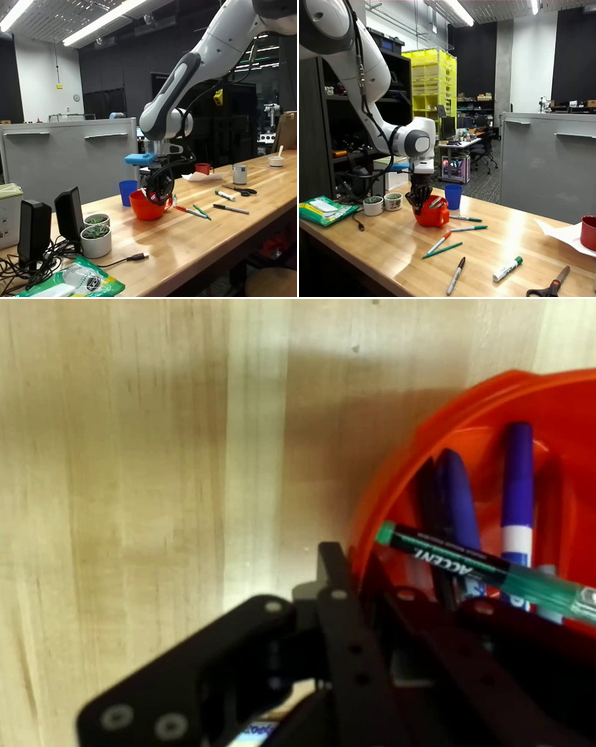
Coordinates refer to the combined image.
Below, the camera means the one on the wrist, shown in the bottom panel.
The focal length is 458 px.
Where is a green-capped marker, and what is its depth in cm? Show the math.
Location: (445, 558)
Edges: (518, 597), (528, 567)
Size in pixels = sqrt((528 - 518)^2 + (597 - 567)^2) = 32 px
True size ≈ 1.1 cm
Distance from the camera = focal length * true size / size in pixels = 458 * 1.1 / 32 = 15.7 cm
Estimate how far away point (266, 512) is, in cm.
22.6
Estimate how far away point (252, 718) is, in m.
0.113
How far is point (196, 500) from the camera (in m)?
0.226
